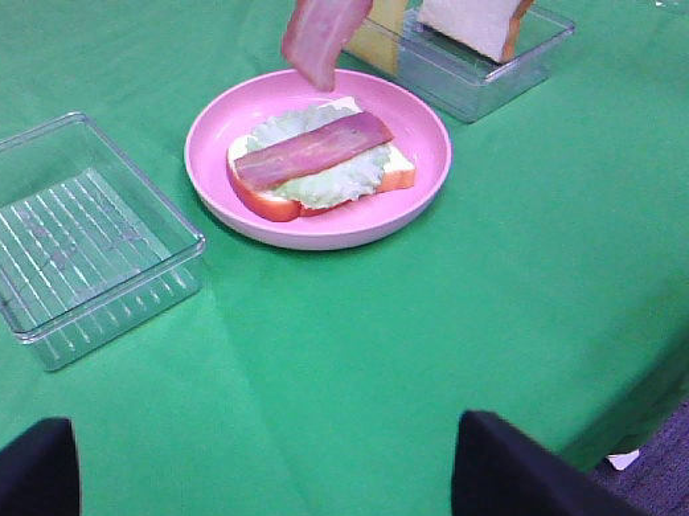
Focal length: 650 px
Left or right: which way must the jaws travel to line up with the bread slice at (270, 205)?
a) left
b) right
b
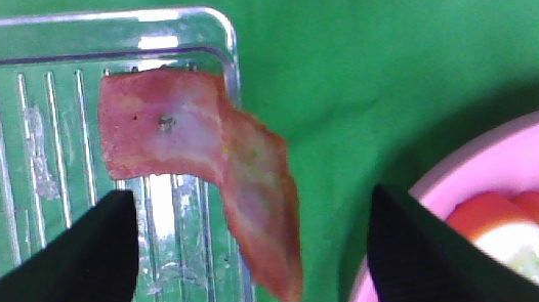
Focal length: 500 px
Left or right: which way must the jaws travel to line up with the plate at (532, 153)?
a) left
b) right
b
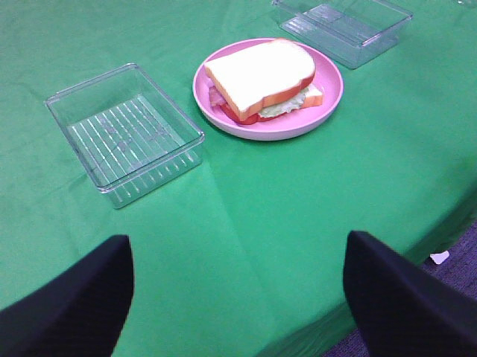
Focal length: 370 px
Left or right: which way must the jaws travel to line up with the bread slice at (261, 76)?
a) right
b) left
a
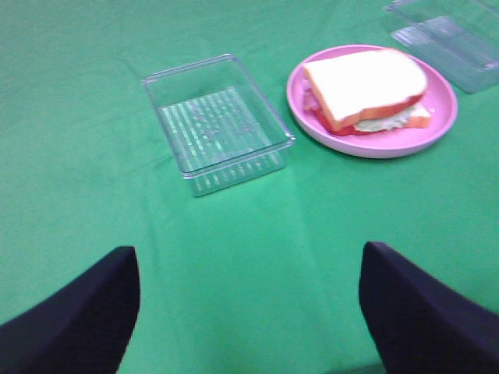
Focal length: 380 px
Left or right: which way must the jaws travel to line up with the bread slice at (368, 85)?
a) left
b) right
b
